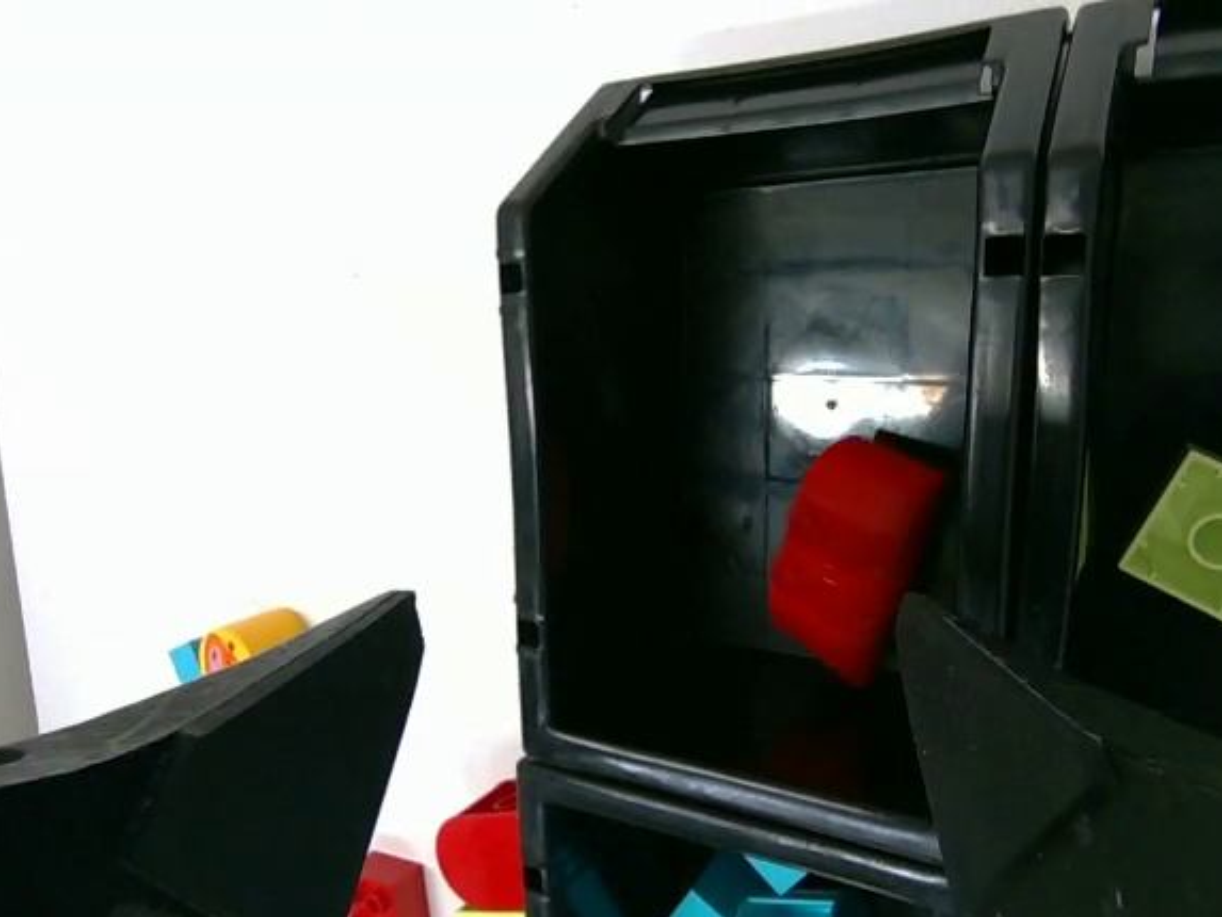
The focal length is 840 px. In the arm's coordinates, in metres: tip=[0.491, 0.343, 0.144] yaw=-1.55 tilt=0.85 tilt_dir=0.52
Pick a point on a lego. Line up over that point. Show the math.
Lego: at (866, 502)
Going straight down, the gripper lands at: (826, 534)
Offset right in the picture ≈ 0.010 m
Offset up in the picture ≈ 0.010 m
Picture right, in the arm's axes = (cos(yaw), sin(yaw)) = (cos(-1.55), sin(-1.55)) = (0.021, -1.000)
Picture up, in the arm's axes = (-sin(yaw), cos(yaw)) = (1.000, 0.021)
Move = offset right × picture right + offset up × picture up = 0.010 × (0.021, -1.000) + 0.010 × (1.000, 0.021) = (0.010, -0.010) m
Goal = tip + move = (0.491, 0.343) + (0.010, -0.010) = (0.501, 0.333) m
Distance to move = √(0.010² + (-0.010)²) = 0.014 m
Lined up already (within 0.02 m)? 0.014 < 0.02, so yes
